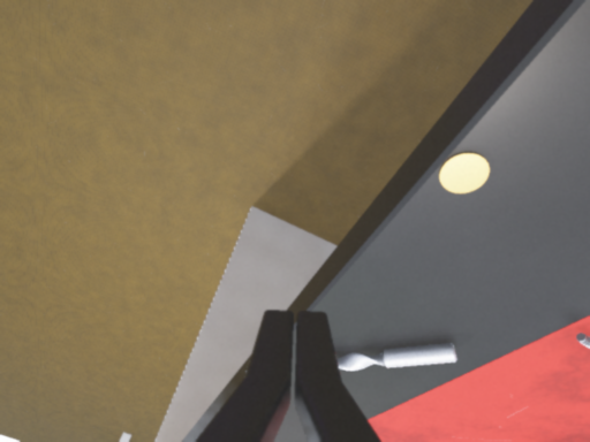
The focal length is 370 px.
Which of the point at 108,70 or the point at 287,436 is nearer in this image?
the point at 287,436

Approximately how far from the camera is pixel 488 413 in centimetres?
25.6

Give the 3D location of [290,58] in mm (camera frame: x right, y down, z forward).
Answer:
(-10, -423, 959)

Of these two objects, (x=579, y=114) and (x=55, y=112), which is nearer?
(x=579, y=114)

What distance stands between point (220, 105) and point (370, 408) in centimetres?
96.4

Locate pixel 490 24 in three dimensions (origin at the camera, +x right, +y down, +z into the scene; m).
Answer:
(0.448, -0.451, 0.848)

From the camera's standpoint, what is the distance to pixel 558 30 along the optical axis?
0.113m

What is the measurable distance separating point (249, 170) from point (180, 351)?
125.6cm

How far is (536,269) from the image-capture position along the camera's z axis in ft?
0.563

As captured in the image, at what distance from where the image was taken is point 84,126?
1.184 metres

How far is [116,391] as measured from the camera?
7.962ft

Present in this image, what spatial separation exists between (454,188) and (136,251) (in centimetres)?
155.9

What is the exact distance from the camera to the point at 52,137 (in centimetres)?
123.1

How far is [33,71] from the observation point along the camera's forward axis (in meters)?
1.093

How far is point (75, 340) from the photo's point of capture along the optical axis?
6.806 feet

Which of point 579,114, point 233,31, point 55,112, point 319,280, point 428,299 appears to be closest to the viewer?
point 579,114

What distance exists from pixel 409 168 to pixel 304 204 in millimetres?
1077
